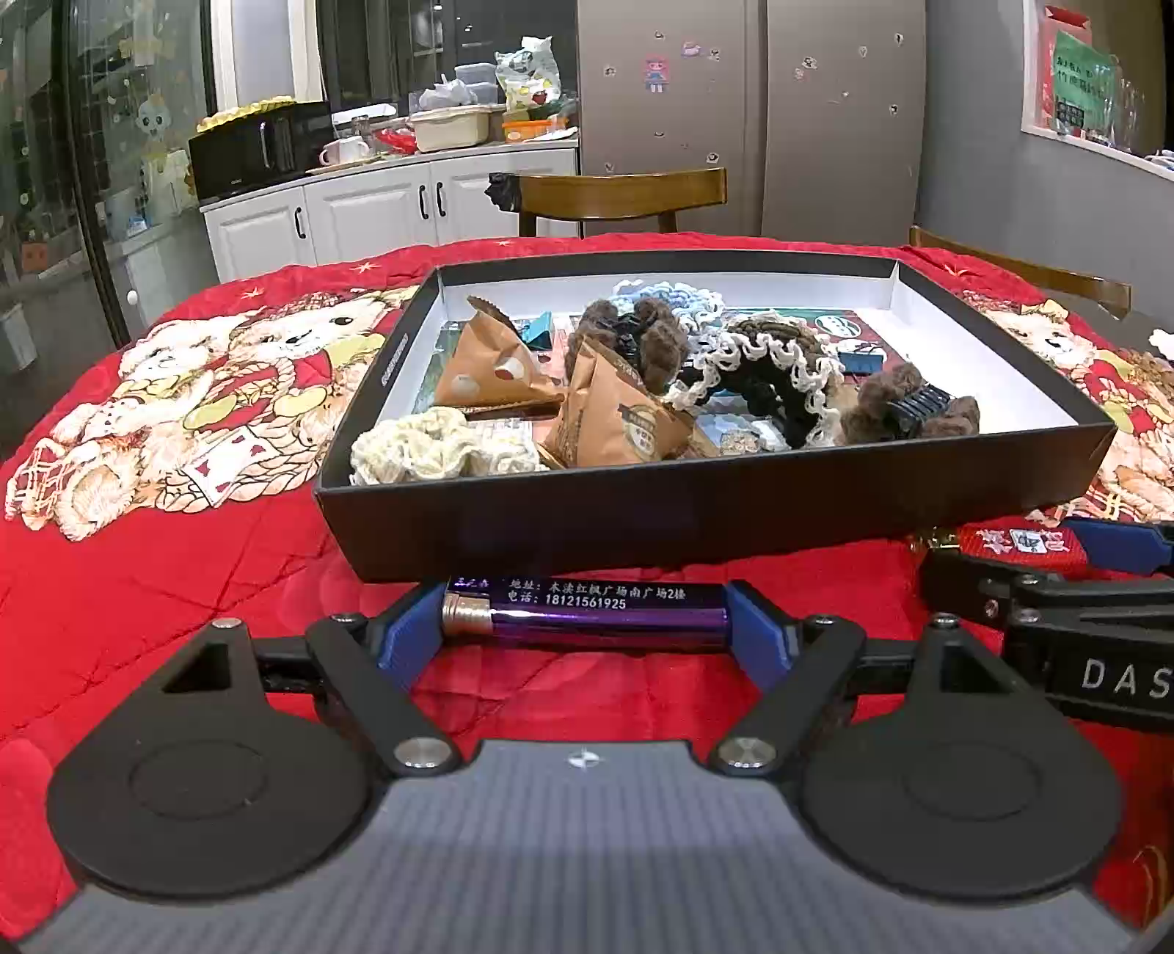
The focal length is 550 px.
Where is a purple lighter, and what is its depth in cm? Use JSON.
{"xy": [515, 610], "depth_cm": 14.0}
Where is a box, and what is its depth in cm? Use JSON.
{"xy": [1041, 445], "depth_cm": 15.3}
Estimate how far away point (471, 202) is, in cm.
153.1
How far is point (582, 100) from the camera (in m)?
1.06
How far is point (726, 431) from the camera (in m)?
0.21
